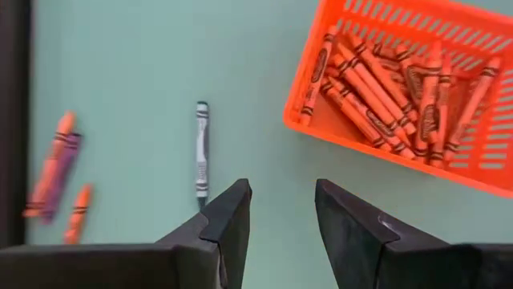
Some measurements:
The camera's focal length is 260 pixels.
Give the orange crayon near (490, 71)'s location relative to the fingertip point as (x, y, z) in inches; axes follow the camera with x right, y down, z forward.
6.4, -3.0, 3.3
